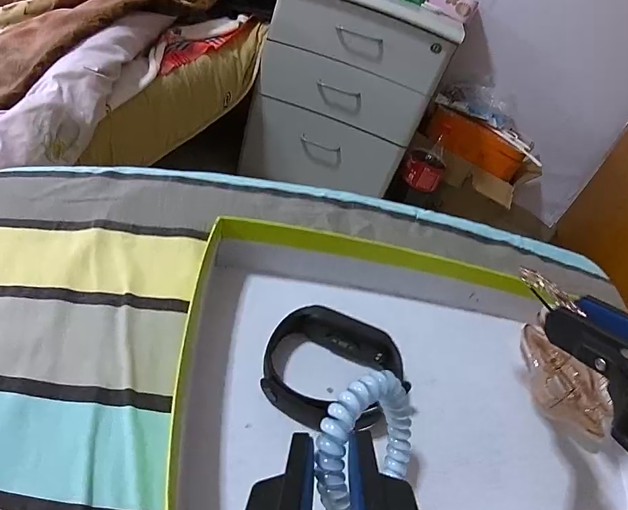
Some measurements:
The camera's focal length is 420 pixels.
Locate the translucent peach-pink clip and estimate the distance from the camera (inches).
<564, 390>, 7.8 inches
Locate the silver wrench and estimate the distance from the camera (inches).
I don't see the silver wrench anywhere in the frame.
From this vantage point, how far off is the surface at <427, 433>? Answer in inches. Reply in plain English.
Looks like 7.1 inches.
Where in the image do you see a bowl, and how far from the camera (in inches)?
I don't see a bowl.
Along the viewing direction, how far away is the cloth seen at <19, 346>? Answer in inches. Reply in plain English.
Roughly 6.1 inches.
What depth would a depth sensor at the camera report for the surface at <30, 321>? Answer in inches. Reply in plain English.
The depth is 6.6 inches.
Can you see whether the black wristband or the surface at <564, 105> is farther from the camera? Reply in plain English.
the surface at <564, 105>
